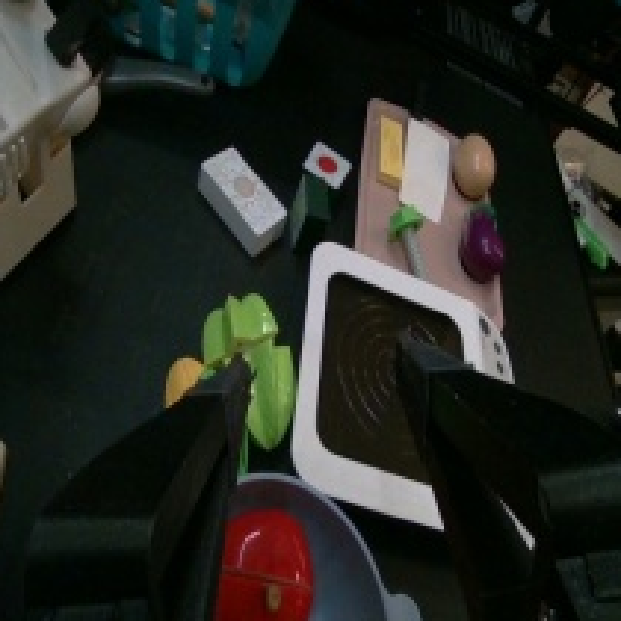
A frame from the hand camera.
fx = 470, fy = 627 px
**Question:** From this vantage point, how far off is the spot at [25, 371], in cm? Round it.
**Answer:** Maybe 28 centimetres.

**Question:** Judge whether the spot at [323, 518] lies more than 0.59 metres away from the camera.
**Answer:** no

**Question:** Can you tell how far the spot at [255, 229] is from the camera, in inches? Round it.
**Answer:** Roughly 14 inches.

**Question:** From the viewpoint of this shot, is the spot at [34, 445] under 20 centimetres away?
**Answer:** no

